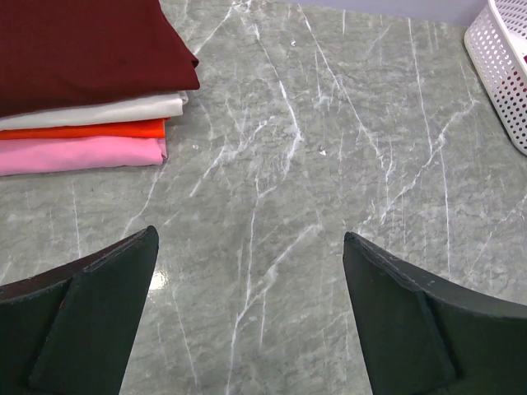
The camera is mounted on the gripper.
teleop check: sideways distance from claw to the maroon?
A. left 16.6 centimetres
B. right 16.6 centimetres
A
How much distance separates the camera from the maroon?
A. 28.4 centimetres
B. 69.2 centimetres
C. 44.3 centimetres
D. 18.2 centimetres
A
